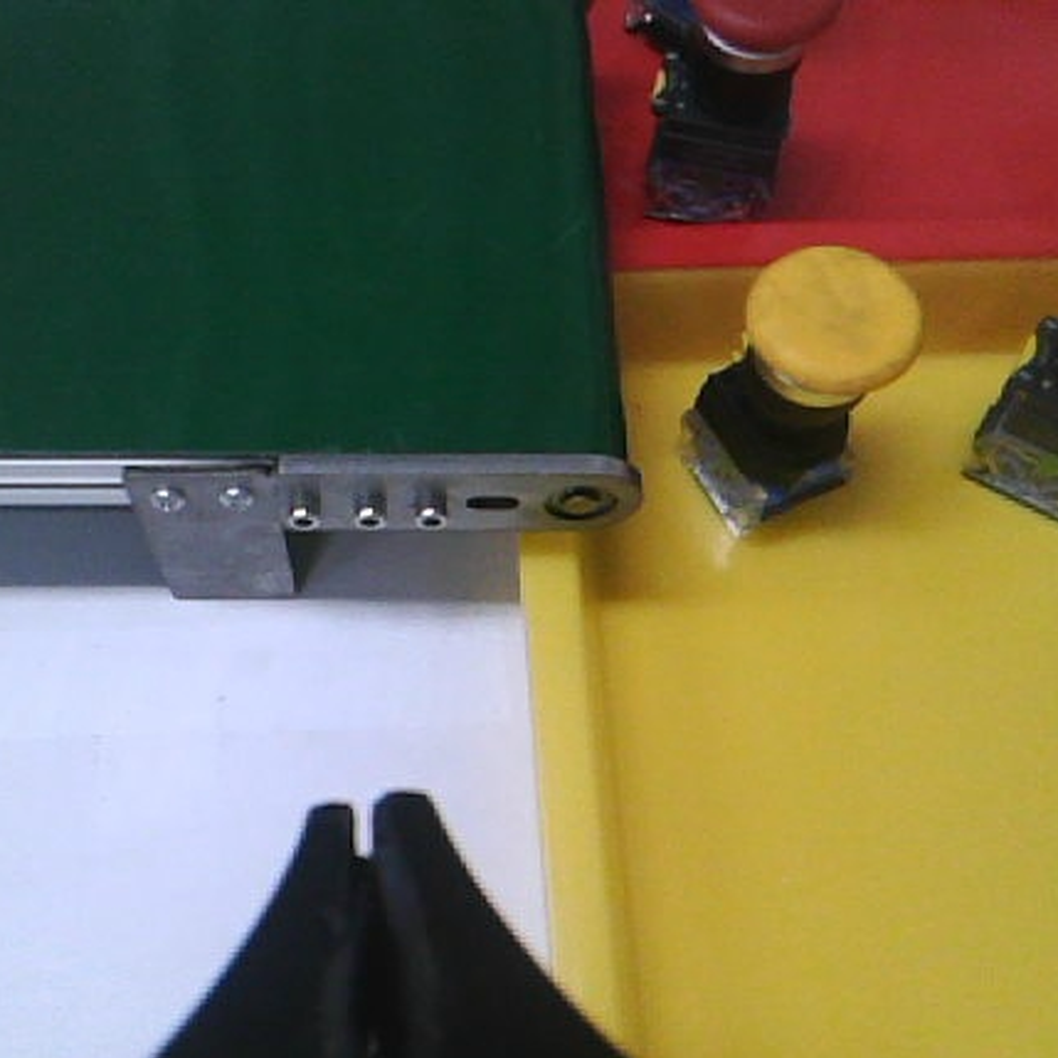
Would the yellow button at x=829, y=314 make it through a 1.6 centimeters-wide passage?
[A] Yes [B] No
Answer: [B]
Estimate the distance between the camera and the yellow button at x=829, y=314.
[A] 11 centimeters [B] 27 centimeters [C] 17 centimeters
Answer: [B]
